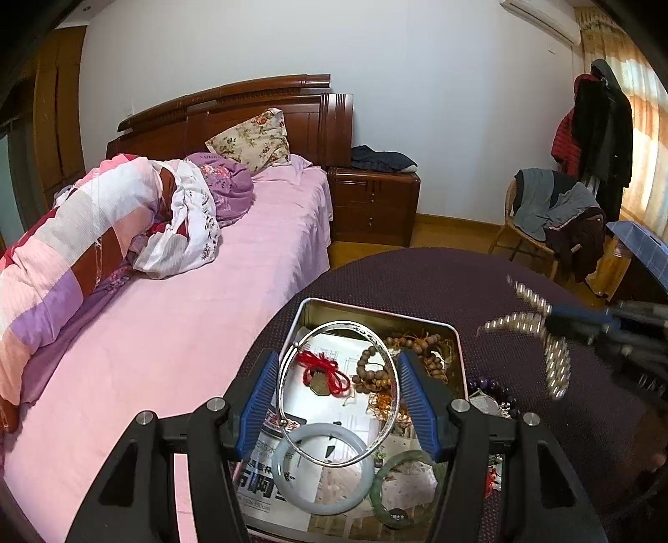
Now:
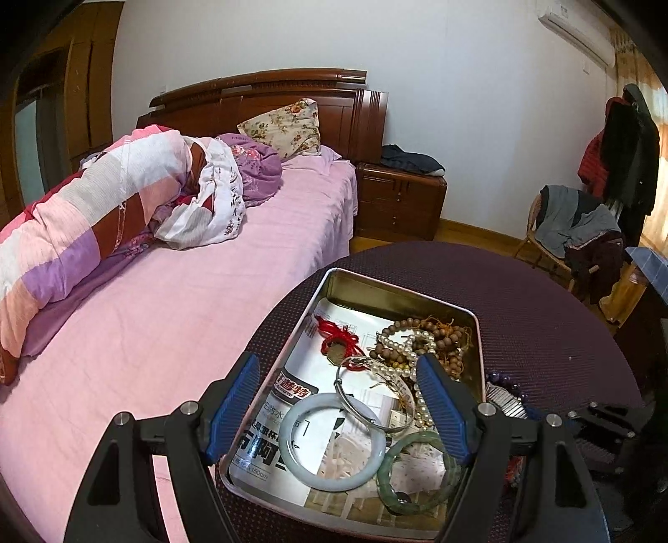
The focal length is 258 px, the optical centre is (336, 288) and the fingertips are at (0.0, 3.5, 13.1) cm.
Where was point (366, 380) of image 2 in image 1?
[351, 406]
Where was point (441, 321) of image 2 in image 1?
[421, 337]
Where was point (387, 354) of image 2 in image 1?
[370, 377]
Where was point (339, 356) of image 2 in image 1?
[321, 385]
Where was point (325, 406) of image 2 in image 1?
[315, 435]
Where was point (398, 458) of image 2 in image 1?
[390, 477]
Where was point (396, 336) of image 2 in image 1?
[376, 356]
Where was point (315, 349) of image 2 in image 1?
[297, 381]
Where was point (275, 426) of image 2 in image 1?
[269, 461]
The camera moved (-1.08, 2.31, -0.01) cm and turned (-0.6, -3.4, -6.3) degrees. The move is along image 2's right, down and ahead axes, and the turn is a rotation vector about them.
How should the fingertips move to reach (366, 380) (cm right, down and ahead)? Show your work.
In image 1: (351, 406)
Lens distortion: too large to triangulate
Estimated depth ≈ 20.4 cm
Right of the camera ≈ 2.5 cm
Down from the camera ≈ 7.7 cm
Offset = (right, down, depth) − fingertips = (2.5, 7.7, 20.4) − (0.0, 3.5, 13.1) = (2.5, 4.2, 7.3) cm
Is that point where the fingertips would close? no
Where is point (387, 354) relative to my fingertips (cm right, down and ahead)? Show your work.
In image 1: (370, 377)
Lens distortion: too large to triangulate
Estimated depth ≈ 20.8 cm
Right of the camera ≈ 4.3 cm
Down from the camera ≈ 5.6 cm
Offset = (right, down, depth) − fingertips = (4.3, 5.6, 20.8) − (0.0, 3.5, 13.1) = (4.3, 2.1, 7.7) cm
Is that point where the fingertips would close? no
